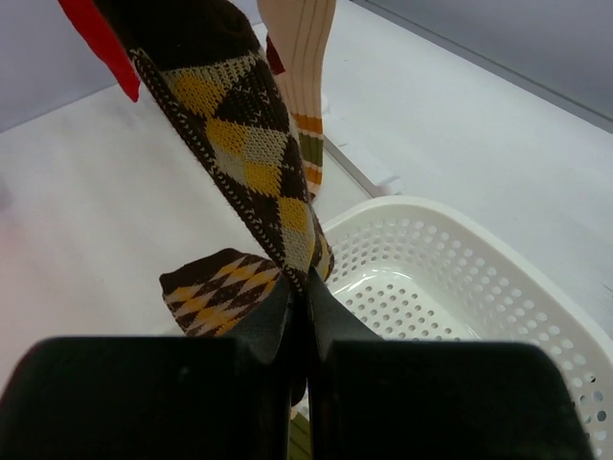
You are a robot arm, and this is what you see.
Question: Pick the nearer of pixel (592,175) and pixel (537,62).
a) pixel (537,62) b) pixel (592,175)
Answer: b

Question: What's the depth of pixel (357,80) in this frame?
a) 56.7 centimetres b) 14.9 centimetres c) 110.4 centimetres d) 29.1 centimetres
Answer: a

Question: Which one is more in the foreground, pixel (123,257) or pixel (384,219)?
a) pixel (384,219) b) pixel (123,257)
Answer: a

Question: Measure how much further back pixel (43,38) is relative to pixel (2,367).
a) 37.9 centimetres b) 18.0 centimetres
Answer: b

